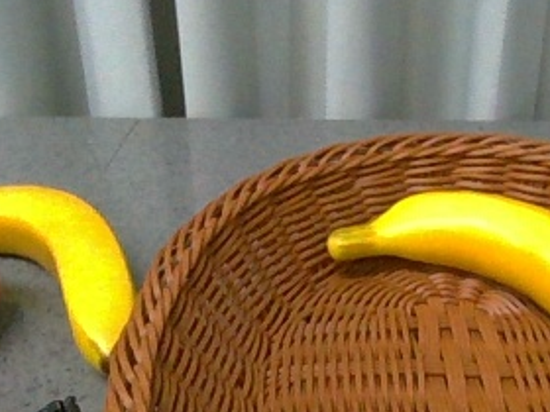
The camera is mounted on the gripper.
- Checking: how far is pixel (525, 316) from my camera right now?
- Depth: 36 cm.
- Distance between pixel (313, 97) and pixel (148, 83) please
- Looks like 13 cm.
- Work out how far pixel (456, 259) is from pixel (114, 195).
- Straight line: 24 cm.
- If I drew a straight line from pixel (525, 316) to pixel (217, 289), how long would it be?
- Roughly 15 cm.
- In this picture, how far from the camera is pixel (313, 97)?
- Looks like 65 cm.
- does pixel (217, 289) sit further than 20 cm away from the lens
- Yes
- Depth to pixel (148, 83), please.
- Close to 63 cm.
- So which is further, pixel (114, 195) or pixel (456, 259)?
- That would be pixel (114, 195).
